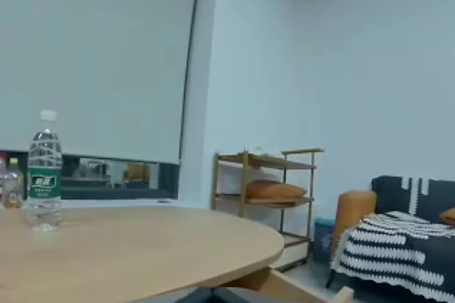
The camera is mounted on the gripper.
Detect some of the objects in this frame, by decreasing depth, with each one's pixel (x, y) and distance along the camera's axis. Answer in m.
- wooden shelf rack: [294, 158]; 1.733 m
- orange cushion: [263, 188]; 1.300 m
- clear plastic water bottle: [45, 151]; 0.347 m

